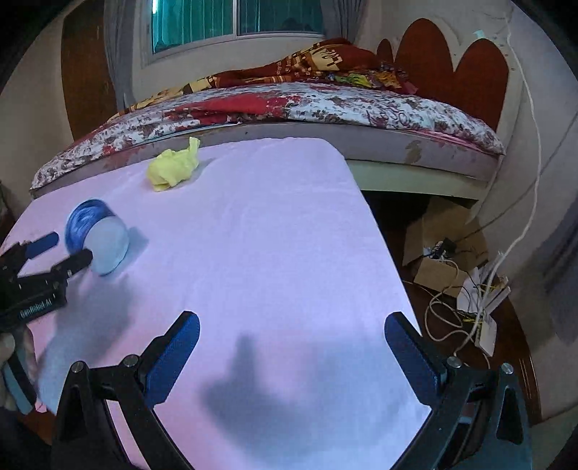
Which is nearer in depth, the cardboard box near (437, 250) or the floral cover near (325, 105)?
the floral cover
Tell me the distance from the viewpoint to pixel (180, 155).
approx. 299 mm
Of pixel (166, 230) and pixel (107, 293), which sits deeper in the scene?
pixel (166, 230)
